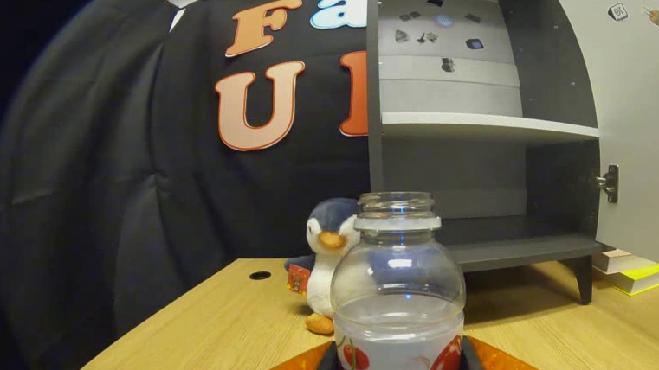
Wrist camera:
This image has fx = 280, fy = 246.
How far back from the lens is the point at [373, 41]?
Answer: Around 304 mm.
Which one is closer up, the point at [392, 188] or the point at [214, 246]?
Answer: The point at [392, 188].
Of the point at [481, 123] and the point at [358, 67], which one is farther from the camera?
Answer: The point at [358, 67].
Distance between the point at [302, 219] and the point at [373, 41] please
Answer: Around 616 mm.
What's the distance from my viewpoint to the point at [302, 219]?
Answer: Around 817 mm.
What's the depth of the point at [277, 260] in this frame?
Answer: Around 787 mm.
